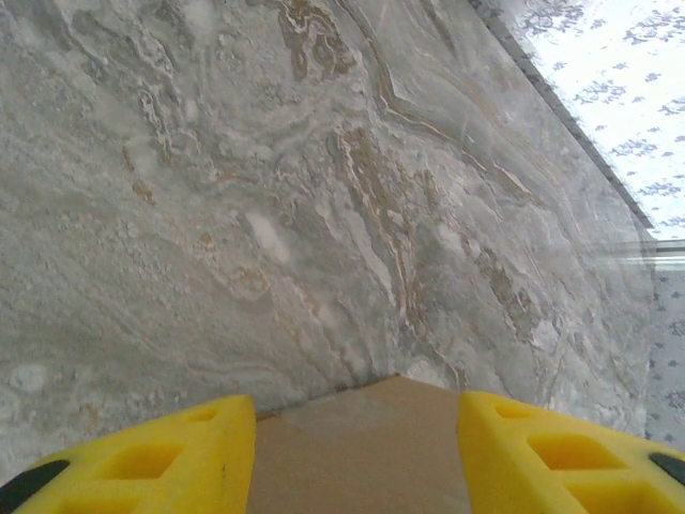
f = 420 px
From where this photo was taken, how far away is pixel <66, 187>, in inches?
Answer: 6.4
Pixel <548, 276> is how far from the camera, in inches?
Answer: 16.7
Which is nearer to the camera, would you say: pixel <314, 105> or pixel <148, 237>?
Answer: pixel <148, 237>
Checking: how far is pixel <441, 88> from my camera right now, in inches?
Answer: 12.5
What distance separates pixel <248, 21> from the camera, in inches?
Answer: 8.5
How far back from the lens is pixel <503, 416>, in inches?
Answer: 3.0
